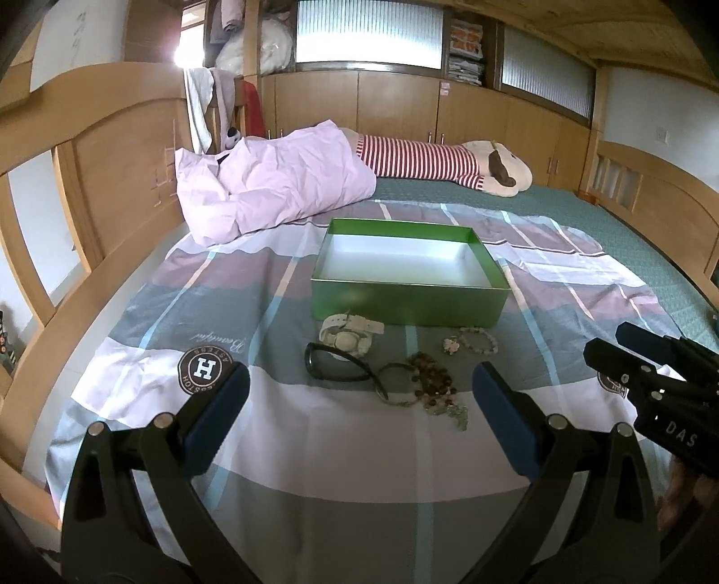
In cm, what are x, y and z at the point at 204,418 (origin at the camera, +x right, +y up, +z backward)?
(-4.8, -4.2, -6.9)

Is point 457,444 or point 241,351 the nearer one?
point 457,444

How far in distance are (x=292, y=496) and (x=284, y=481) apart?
0.68 inches

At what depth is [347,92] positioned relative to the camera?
40.41 inches

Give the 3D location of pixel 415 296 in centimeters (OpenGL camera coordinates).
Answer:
(7.2, -1.5, -35.1)

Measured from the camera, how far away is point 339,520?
0.582 feet

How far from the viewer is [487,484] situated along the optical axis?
0.199 m

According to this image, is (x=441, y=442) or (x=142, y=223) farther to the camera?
(x=142, y=223)

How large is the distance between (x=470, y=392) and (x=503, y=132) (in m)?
1.378

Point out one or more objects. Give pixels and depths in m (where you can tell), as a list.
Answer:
- white watch (348, 334): 0.321 m
- pale bead bracelet (479, 339)
- thin bangle (395, 386)
- plaid bedsheet (313, 449): 0.236 m
- small flower charm (450, 344): 0.344 m

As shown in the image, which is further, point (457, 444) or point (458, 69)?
point (458, 69)

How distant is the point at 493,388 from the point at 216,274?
0.499 meters

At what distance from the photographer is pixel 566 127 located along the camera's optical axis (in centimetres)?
106.3

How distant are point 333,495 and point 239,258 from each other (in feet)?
1.481

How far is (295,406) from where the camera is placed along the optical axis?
0.904 ft

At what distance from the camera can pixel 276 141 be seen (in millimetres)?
702

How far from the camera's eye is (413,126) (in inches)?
44.53

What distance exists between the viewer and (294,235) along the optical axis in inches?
23.36
